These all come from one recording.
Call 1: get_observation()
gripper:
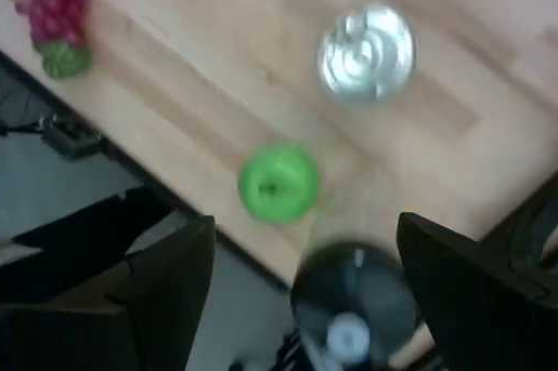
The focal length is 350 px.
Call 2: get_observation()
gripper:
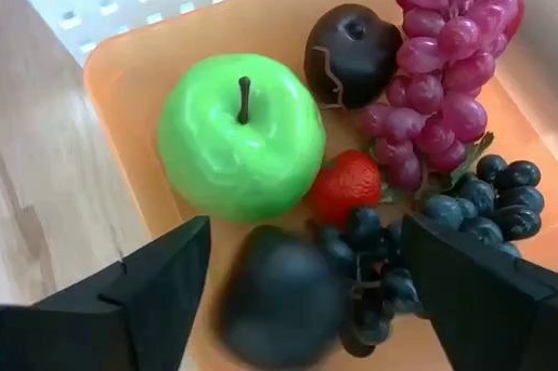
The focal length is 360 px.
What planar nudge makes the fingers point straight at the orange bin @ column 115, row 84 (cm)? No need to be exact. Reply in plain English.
It needs 9 centimetres left and 4 centimetres up.
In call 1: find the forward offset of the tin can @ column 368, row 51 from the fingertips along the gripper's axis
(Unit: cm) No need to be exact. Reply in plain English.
I'd say 22 centimetres.
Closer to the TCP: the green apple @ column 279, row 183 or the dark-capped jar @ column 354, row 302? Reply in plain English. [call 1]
Closer one's the dark-capped jar.
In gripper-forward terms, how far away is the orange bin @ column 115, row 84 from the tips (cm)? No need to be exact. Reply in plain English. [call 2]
Approximately 7 centimetres.
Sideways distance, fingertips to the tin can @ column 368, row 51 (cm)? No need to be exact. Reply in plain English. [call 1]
Something like 6 centimetres right.
